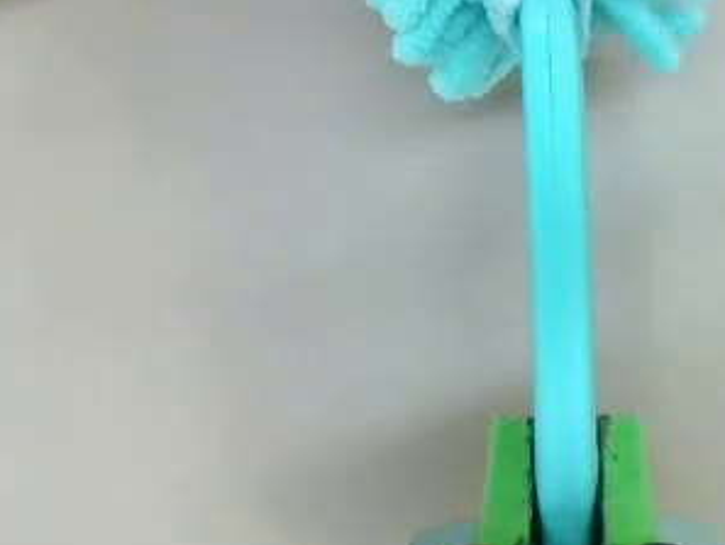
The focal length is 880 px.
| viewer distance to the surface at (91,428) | 28 cm |
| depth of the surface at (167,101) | 27 cm |
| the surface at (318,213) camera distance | 26 cm |
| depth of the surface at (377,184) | 26 cm |
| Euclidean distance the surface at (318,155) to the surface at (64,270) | 9 cm |
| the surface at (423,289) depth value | 26 cm |
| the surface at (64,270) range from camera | 28 cm |
